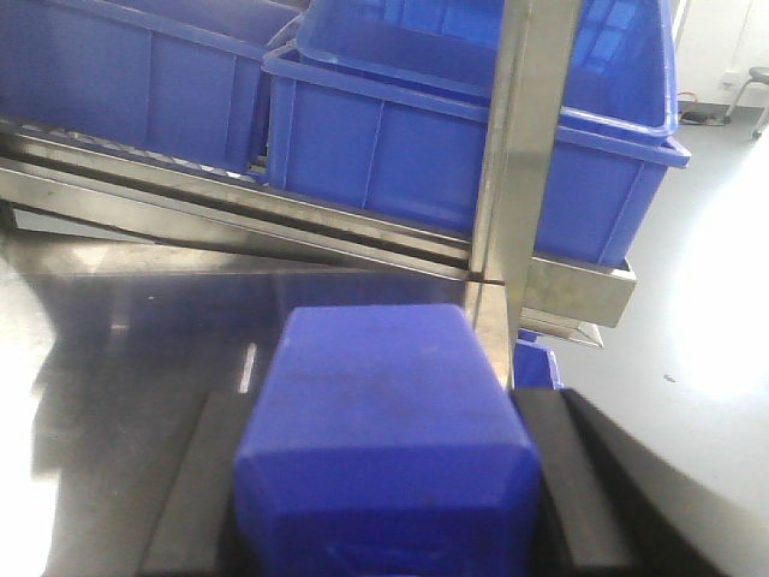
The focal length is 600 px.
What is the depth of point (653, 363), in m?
2.072
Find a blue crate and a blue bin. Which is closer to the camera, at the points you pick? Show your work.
Blue crate: pixel (397, 150), depth ≈ 71.0 cm
Blue bin: pixel (386, 462), depth ≈ 7.7 cm
Depths: 7.7 < 71.0
Closer: blue bin
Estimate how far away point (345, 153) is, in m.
0.720
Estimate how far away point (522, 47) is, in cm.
56.9
